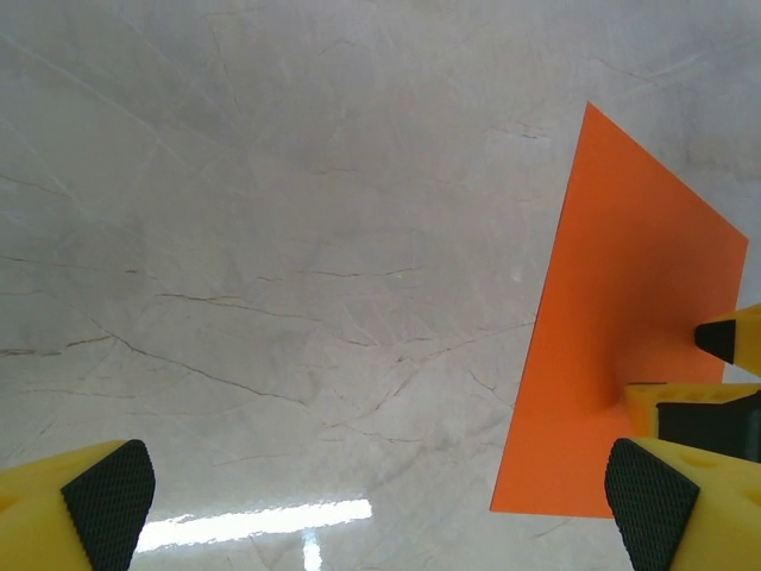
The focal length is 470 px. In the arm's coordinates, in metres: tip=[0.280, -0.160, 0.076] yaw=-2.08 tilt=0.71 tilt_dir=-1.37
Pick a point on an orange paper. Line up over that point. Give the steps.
Orange paper: pixel (646, 262)
Spot straight below the gripper: (268, 400)
Offset right in the picture ≈ 0.208 m
Offset up in the picture ≈ 0.046 m
Picture right, in the arm's axes = (cos(yaw), sin(yaw)) = (cos(-2.08), sin(-2.08)) = (-0.487, -0.873)
Picture up, in the arm's axes = (-sin(yaw), cos(yaw)) = (0.873, -0.487)
Move = offset right * picture right + offset up * picture up = 0.208 * (-0.487, -0.873) + 0.046 * (0.873, -0.487) = (-0.061, -0.204) m
New position = tip + move = (0.280, -0.160) + (-0.061, -0.204) = (0.219, -0.364) m
Distance to move = sqrt((-0.061)^2 + (-0.204)^2) = 0.213 m
Lined up before the move (within 0.02 m)? 0.213 >= 0.02, so no
